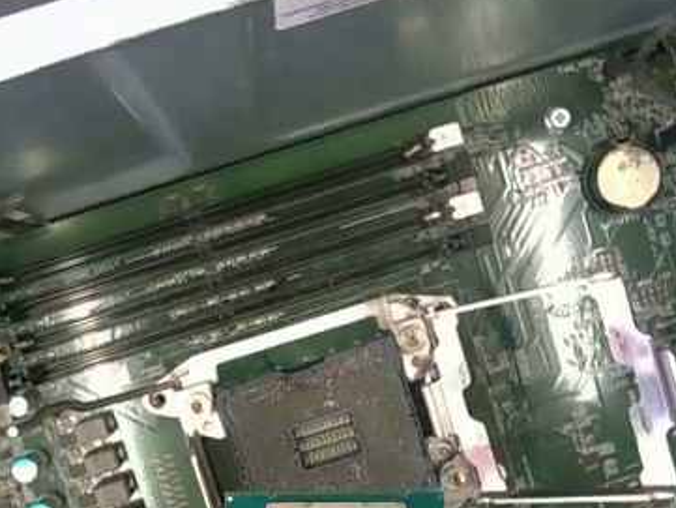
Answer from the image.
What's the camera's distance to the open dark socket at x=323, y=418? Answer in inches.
9.0
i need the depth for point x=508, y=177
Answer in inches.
9.4
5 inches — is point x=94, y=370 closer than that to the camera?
No.
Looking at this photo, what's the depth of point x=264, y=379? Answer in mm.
228
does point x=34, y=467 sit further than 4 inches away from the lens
Yes.
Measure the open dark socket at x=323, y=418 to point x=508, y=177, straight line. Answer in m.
0.095
